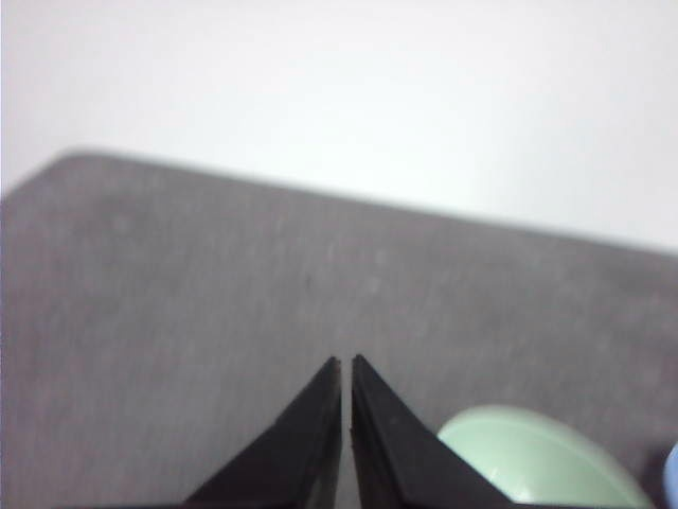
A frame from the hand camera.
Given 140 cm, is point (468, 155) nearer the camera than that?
yes
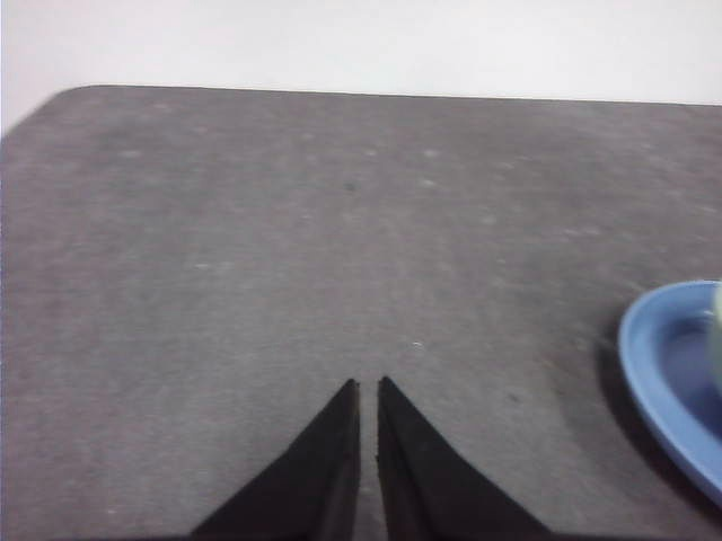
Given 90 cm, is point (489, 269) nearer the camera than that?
yes
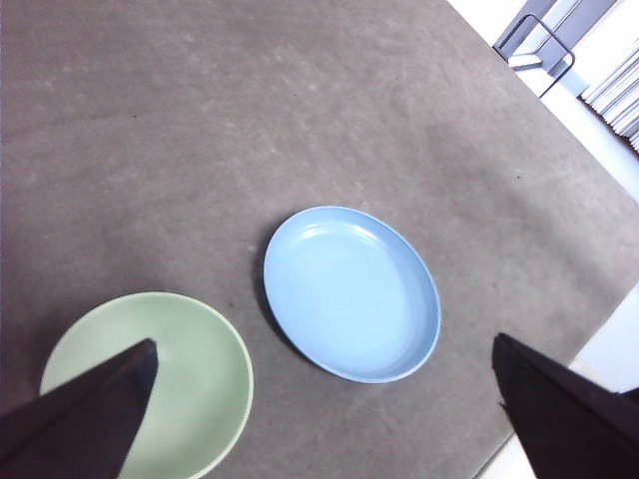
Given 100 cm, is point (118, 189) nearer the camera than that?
yes
